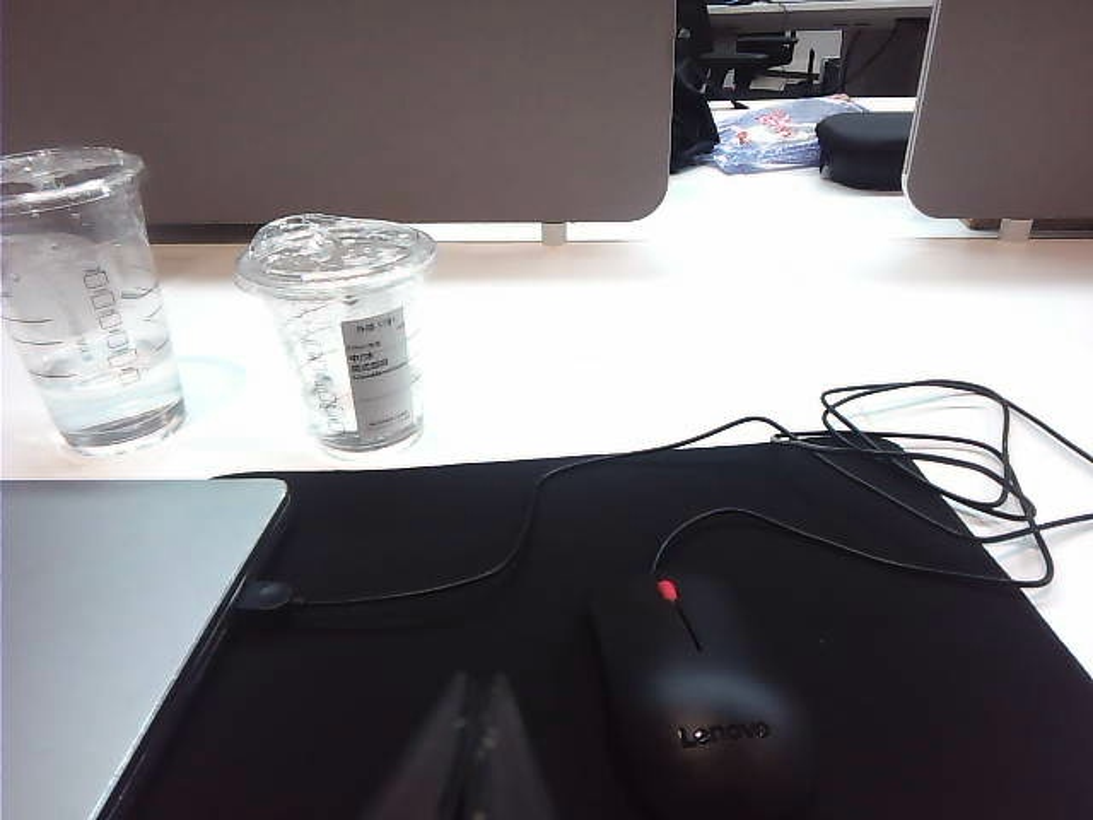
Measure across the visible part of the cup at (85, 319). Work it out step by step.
Real span ≈ 15.7 cm
Edges: (56, 149), (108, 452)
Span in the image = √((108 − 56)² + (452 − 149)²) = 307 px
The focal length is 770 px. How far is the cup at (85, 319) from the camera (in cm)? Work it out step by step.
Depth = focal length × real span / span in the image = 770 × 15.7 / 307 = 39.4 cm
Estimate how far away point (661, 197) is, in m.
0.691
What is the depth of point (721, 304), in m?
0.580
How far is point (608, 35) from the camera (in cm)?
61.8
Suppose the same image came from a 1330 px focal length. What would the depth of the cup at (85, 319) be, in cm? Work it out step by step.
Depth = focal length × real span / span in the image = 1330 × 15.7 / 307 = 68.0 cm
